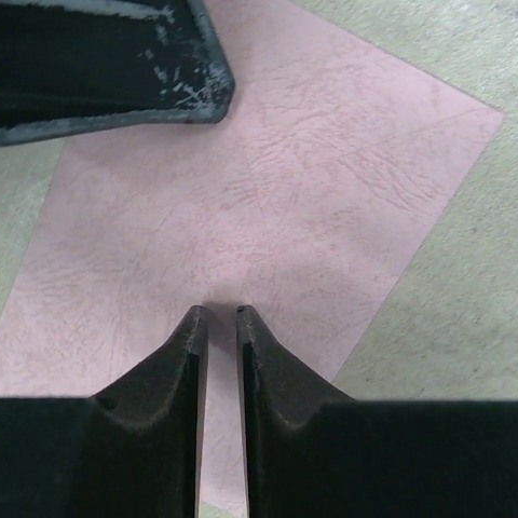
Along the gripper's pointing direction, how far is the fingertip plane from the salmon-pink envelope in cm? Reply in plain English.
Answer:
Only counting the approach direction, the salmon-pink envelope is forward of the fingertip plane by 2.8 cm.
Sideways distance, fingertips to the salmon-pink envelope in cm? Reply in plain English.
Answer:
The lateral offset of the salmon-pink envelope from the gripper fingertips is 1.5 cm to the right.
